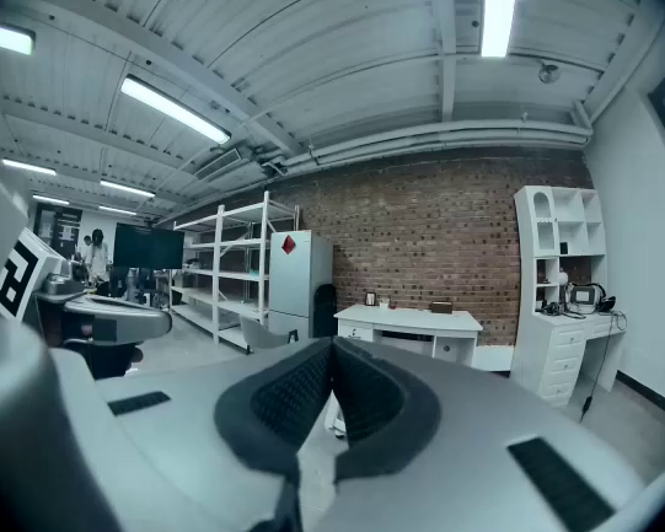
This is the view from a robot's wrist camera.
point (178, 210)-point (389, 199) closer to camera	point (389, 199)
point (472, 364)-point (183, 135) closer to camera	point (472, 364)
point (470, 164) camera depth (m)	1.54
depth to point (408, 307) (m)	1.86
